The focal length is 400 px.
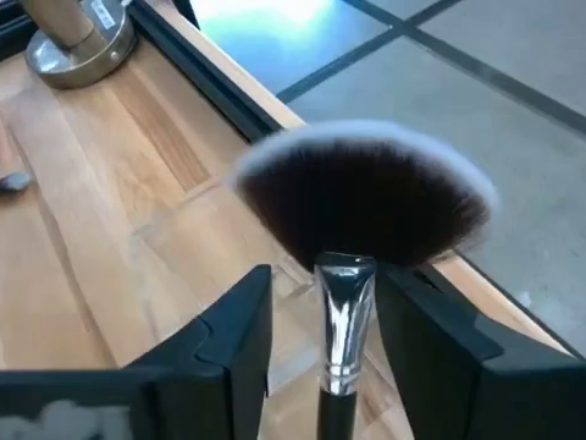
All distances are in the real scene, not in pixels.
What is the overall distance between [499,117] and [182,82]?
132.1 cm

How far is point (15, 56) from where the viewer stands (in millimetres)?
382

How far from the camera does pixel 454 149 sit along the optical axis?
130.5 centimetres

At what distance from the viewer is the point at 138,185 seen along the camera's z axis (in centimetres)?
26.7

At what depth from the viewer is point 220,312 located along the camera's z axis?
0.249 ft

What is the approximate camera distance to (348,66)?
1602 mm

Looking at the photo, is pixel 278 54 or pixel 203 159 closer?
pixel 203 159

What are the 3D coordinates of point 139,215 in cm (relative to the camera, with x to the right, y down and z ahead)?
(-9.8, -0.3, 25.3)

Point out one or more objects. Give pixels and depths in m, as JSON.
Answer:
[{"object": "fan brush", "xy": [363, 209], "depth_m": 0.105}, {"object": "ferrule", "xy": [346, 304], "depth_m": 0.108}]

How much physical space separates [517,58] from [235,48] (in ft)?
3.814

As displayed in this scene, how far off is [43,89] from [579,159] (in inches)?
55.46

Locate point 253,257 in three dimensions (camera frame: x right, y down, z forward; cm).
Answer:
(-2.2, 2.1, 22.5)

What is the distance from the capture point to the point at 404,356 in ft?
0.282

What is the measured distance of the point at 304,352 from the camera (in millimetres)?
192

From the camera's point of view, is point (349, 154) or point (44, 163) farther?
point (44, 163)

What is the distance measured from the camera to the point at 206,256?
0.230m

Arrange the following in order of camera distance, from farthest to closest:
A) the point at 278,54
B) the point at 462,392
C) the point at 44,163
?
1. the point at 278,54
2. the point at 44,163
3. the point at 462,392

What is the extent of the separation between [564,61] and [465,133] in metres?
0.518
